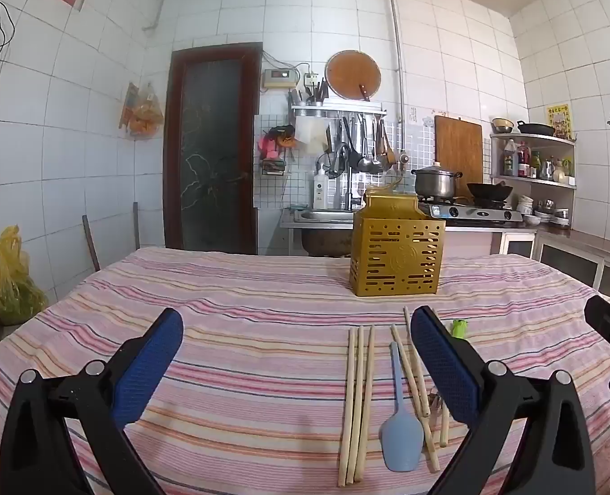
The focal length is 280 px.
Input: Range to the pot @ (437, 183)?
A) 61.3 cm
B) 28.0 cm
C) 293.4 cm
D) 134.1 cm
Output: D
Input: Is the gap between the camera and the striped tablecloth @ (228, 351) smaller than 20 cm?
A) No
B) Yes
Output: A
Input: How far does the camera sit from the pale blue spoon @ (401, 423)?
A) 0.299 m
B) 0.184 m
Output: B
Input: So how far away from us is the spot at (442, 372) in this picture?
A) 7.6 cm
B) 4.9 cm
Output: A
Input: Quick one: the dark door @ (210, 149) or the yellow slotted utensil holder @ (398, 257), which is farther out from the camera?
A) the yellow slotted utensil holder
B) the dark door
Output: B
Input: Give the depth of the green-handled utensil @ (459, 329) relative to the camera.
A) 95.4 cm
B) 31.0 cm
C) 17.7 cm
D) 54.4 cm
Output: B
